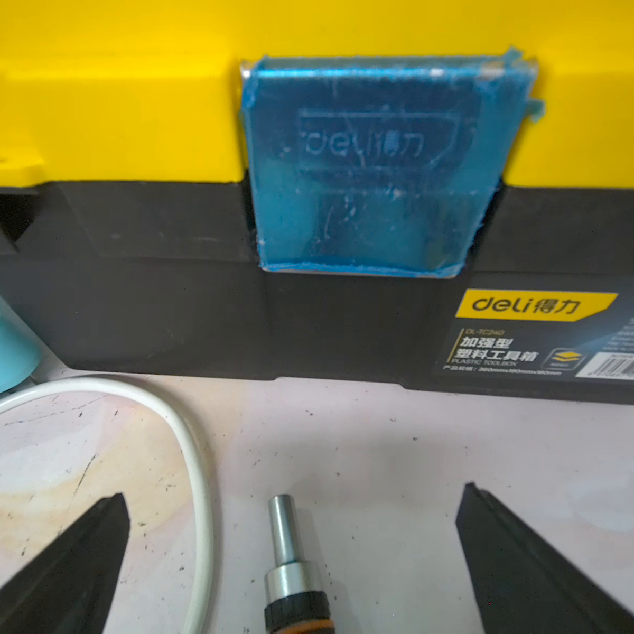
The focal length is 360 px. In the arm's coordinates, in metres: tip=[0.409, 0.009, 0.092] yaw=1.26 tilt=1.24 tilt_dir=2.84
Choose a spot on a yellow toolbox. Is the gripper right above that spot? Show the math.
Yellow toolbox: at (280, 99)
Going straight down, the gripper lands at: (293, 565)
Gap right in the image ≈ -0.001 m
Gap up in the image ≈ 0.059 m
Image right, in the arm's axes = (cos(yaw), sin(yaw)) = (cos(1.26), sin(1.26)) = (0.306, 0.952)
Image up, in the arm's axes = (-sin(yaw), cos(yaw)) = (-0.952, 0.306)
Move = gap right * image right + gap up * image up = -0.001 * (0.306, 0.952) + 0.059 * (-0.952, 0.306) = (-0.056, 0.017) m
New position = tip + move = (0.409, 0.009) + (-0.056, 0.017) = (0.353, 0.026) m
Distance to move = sqrt((-0.056)^2 + 0.017^2) = 0.059 m
Lined up (within 0.02 m)? 0.059 >= 0.02, so no
